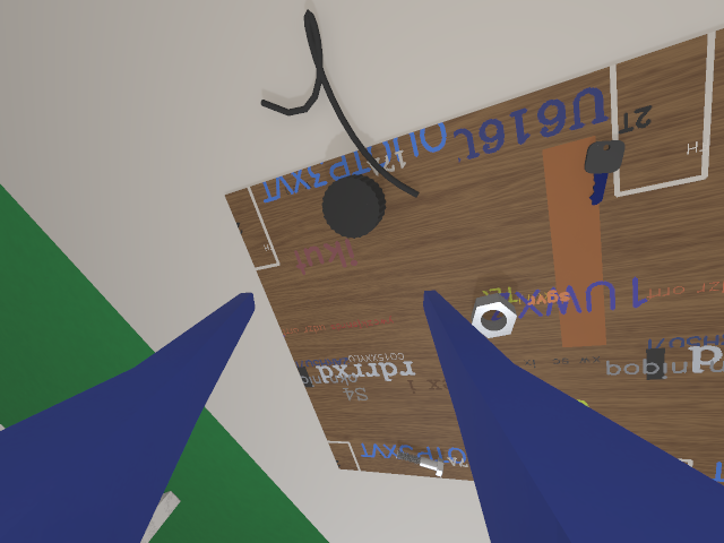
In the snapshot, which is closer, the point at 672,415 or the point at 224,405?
the point at 672,415

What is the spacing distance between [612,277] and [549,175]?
9.5cm

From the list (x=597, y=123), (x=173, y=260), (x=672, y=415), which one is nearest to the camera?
(x=597, y=123)

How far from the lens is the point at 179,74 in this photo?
28.3 centimetres

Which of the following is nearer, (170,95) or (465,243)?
(465,243)

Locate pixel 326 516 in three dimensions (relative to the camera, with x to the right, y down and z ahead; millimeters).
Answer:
(-56, 386, 490)

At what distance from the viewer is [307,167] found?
0.915 feet

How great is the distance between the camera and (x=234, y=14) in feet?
0.819

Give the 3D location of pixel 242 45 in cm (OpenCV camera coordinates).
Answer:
(-9.9, -18.7, 25.7)

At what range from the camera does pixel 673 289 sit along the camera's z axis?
23.1 cm

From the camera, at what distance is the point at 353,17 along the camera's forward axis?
0.227 metres

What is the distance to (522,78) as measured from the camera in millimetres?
212

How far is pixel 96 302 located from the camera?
5.696 feet

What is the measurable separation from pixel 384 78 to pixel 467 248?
0.489 feet

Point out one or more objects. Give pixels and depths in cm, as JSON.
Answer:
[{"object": "bolt", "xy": [423, 462], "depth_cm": 36.2}, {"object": "nut", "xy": [494, 325], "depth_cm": 27.5}, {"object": "key", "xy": [603, 164], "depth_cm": 21.3}, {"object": "cap", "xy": [353, 205], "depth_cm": 25.5}]

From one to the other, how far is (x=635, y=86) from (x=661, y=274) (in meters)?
0.133

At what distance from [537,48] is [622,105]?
0.217ft

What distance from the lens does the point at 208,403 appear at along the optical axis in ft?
1.532
